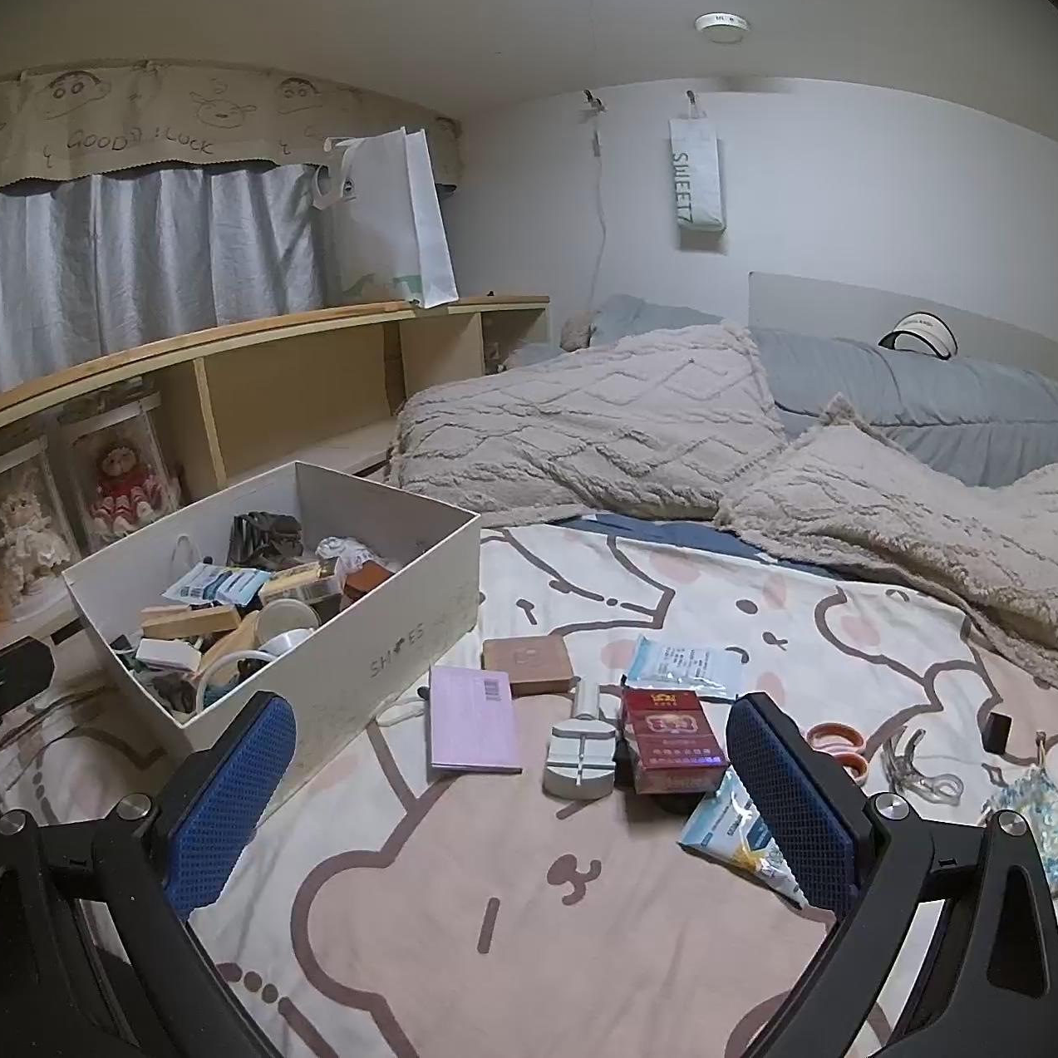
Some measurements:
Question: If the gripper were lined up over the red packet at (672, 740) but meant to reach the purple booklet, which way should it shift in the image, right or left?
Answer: left

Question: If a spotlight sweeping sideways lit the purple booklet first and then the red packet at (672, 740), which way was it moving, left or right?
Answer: right

